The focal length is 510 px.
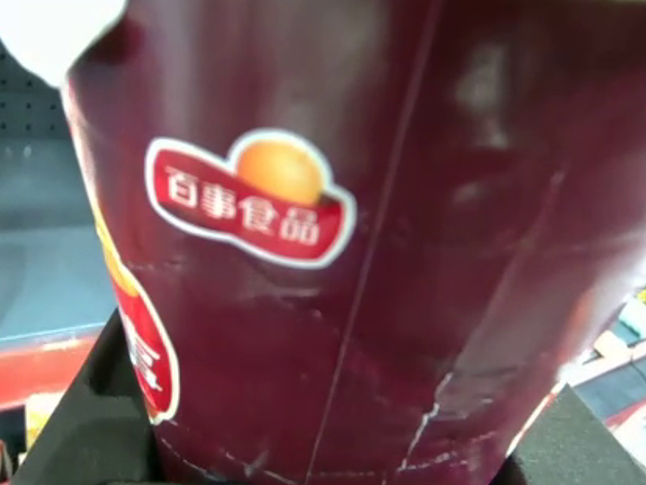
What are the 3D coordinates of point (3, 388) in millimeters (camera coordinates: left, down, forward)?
(208, 95, 309)

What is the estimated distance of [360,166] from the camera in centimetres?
4.1

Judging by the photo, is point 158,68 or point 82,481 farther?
point 82,481

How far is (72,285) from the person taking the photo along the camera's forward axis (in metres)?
0.366

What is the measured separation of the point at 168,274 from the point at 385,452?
1.37 inches

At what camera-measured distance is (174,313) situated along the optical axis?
0.054 metres

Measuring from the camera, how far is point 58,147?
480 mm

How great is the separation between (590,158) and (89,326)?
1.175 feet

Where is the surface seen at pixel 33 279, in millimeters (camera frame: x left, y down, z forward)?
(216, 27, 357)

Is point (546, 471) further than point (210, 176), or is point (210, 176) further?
point (546, 471)

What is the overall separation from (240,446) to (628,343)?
55.61 inches

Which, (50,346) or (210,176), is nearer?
(210,176)

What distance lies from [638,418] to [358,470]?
1739 millimetres

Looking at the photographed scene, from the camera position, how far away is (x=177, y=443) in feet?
0.225

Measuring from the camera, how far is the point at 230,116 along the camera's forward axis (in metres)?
0.040

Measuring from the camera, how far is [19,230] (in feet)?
1.269

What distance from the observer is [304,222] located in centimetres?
4.4

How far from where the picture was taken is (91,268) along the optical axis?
386 millimetres

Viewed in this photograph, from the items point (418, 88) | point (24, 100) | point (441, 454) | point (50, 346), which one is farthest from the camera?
point (24, 100)

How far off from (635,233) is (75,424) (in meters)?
0.075

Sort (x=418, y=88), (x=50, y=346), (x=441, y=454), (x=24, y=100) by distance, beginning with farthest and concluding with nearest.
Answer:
1. (x=24, y=100)
2. (x=50, y=346)
3. (x=441, y=454)
4. (x=418, y=88)

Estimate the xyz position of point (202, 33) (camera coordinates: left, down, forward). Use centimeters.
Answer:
(0.9, -1.5, 3.7)
